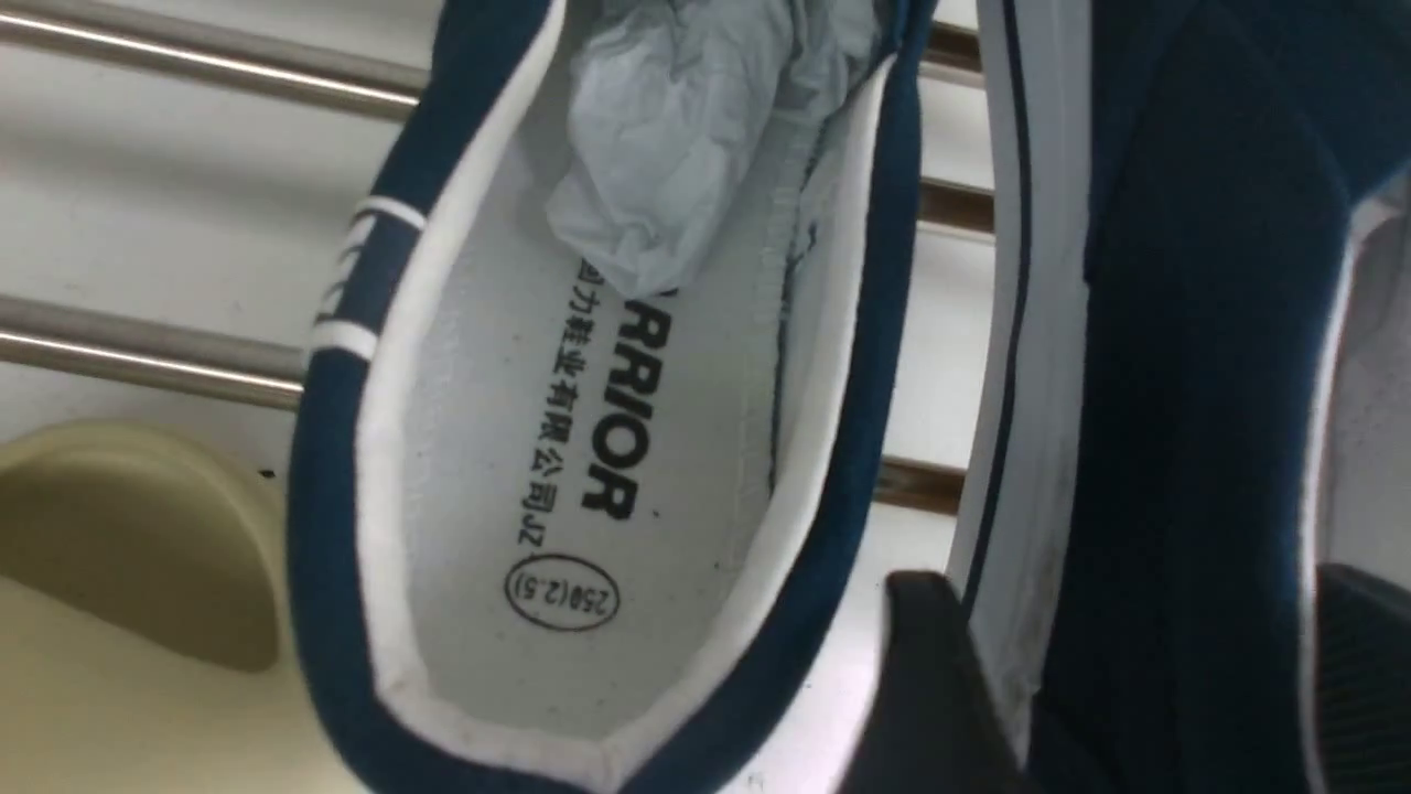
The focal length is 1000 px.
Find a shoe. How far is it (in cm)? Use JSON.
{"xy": [590, 455], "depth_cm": 14.6}
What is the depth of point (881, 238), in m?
0.126
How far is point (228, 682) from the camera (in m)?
0.198
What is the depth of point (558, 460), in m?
0.145
